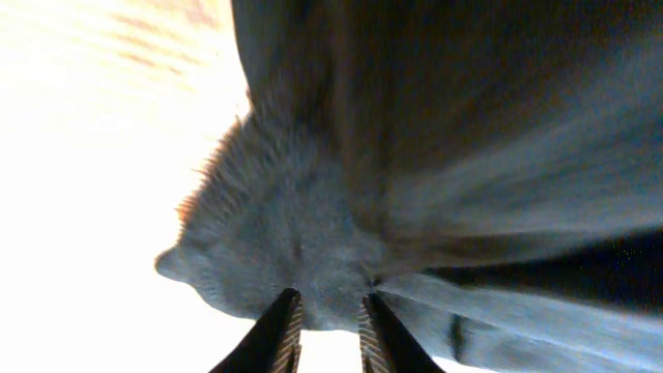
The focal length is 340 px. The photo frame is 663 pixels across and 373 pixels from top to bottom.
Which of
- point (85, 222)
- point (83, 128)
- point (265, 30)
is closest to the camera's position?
point (265, 30)

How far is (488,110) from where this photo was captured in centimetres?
6.7

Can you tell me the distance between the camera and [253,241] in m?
0.107

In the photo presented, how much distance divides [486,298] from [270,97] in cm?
9.2

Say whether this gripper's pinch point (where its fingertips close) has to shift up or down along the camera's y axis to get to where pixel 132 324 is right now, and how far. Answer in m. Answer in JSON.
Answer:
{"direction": "down", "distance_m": 0.035}

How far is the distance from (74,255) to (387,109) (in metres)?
0.132

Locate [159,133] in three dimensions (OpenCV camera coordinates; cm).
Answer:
(-4.3, -1.3, 8.3)

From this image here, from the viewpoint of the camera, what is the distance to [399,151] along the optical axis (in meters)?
0.076

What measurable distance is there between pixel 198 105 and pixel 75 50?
27mm

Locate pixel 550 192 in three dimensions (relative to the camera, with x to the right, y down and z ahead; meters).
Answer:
(0.051, 0.001, 0.079)

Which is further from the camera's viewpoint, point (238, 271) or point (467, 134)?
point (238, 271)

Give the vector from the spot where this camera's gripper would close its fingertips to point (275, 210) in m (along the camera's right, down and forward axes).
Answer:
(-0.015, -0.027, 0.000)

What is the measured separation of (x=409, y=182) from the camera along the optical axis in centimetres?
8.2

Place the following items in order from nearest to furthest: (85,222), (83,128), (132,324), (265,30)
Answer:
(265,30)
(83,128)
(85,222)
(132,324)

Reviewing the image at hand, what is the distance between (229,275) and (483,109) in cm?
9.9

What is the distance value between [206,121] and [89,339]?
0.599 feet

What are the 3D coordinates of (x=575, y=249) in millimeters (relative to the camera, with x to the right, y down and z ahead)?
(66, 17, 91)

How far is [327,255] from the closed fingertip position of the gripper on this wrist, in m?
0.016

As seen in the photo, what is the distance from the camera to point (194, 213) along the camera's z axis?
10.2 centimetres

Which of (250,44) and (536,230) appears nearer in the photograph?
(250,44)

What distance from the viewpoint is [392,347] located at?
62mm

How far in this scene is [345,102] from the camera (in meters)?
0.070

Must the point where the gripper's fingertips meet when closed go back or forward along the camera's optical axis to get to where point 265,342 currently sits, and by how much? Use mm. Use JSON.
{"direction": "back", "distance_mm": 32}

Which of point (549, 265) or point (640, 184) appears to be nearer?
point (640, 184)

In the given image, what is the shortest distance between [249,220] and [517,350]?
0.118m

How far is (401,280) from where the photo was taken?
0.109 m

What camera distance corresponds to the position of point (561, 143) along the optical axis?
0.070m
